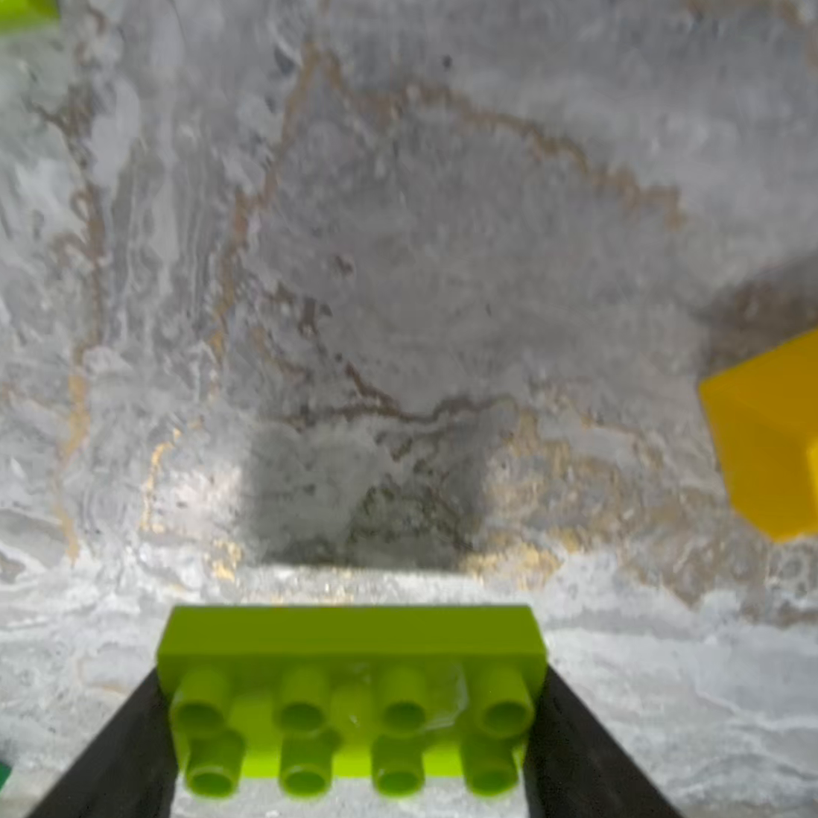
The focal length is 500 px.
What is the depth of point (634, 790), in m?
0.064
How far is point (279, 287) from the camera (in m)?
0.100
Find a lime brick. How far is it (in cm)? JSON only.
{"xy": [311, 694], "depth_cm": 8.1}
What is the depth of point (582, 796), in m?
0.071
